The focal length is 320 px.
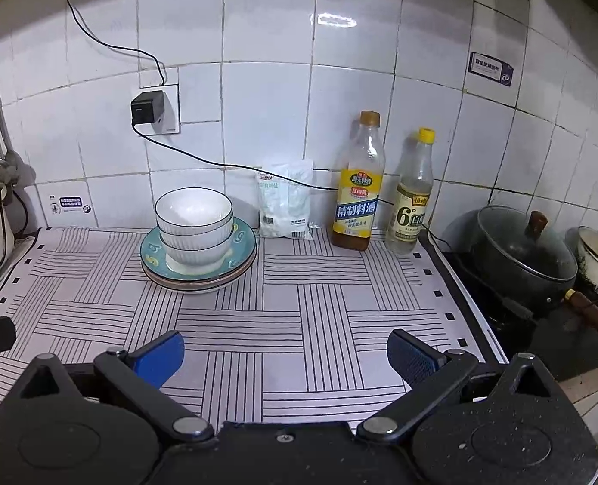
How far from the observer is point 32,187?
53.9 cm

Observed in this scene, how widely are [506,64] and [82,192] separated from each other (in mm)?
890

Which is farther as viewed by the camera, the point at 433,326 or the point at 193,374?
the point at 433,326

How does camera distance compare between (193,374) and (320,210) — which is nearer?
(193,374)

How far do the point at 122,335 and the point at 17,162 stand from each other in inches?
19.19

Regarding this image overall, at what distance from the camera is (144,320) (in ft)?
1.435

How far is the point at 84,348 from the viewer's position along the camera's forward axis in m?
0.379

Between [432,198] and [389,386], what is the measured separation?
41.0cm

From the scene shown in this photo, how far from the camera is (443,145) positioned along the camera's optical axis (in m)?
0.567

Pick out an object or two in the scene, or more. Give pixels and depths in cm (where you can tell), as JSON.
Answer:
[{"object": "striped mat", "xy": [289, 307], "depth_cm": 48.0}, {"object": "cable", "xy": [224, 165]}, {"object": "salt bag", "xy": [285, 200], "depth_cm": 56.6}]

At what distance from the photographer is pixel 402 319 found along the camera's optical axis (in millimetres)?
476

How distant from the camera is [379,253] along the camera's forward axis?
60.2 cm

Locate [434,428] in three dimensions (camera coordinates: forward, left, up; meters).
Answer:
(0.052, -0.027, -0.036)

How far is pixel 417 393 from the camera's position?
0.221 feet

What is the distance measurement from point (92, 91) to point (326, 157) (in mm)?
447

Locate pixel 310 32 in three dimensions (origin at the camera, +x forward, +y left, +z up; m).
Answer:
(0.434, -0.021, 0.330)

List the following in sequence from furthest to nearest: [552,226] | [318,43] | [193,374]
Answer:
[552,226] > [318,43] > [193,374]

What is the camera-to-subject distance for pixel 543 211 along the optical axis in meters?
0.668
